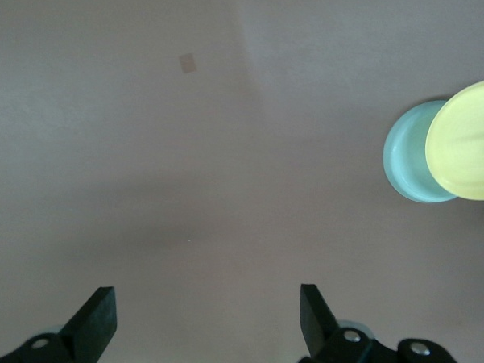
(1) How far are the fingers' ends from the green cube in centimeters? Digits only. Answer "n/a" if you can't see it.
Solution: n/a
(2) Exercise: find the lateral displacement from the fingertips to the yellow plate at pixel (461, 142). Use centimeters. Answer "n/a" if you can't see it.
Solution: 31.0 right
